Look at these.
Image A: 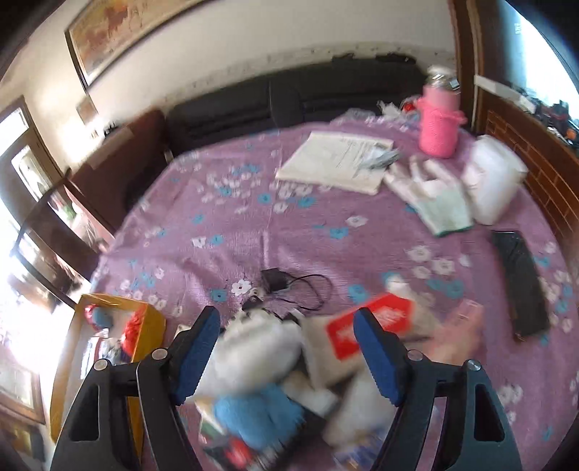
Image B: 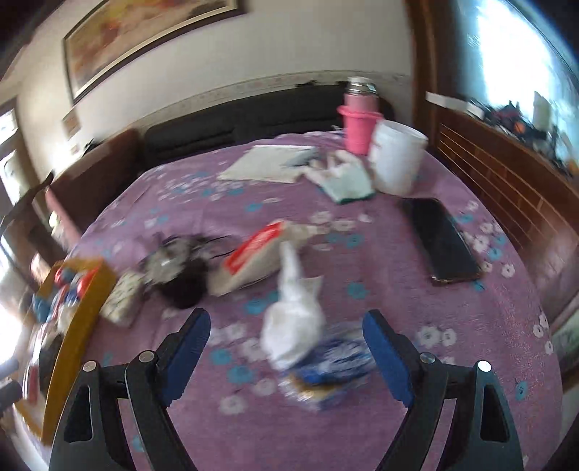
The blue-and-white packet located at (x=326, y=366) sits 14.2 centimetres from the camera.
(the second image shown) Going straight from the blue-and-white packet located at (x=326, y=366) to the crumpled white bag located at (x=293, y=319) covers 4.5 centimetres.
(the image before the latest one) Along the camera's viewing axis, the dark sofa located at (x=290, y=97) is 109.7 centimetres out.
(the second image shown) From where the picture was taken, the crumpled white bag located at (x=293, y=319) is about 16.6 centimetres away.
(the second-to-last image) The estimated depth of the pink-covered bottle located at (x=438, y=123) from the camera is 28.1 centimetres.
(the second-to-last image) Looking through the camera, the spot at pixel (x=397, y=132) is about 40.6 centimetres away.
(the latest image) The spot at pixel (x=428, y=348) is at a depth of 15.9 centimetres.
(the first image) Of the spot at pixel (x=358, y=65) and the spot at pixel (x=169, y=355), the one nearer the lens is the spot at pixel (x=169, y=355).
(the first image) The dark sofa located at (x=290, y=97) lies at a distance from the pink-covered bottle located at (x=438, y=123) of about 108.8 centimetres.
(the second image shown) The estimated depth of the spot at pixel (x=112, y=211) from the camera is 46.9 centimetres.
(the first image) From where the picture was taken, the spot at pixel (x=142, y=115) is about 123.5 centimetres away.
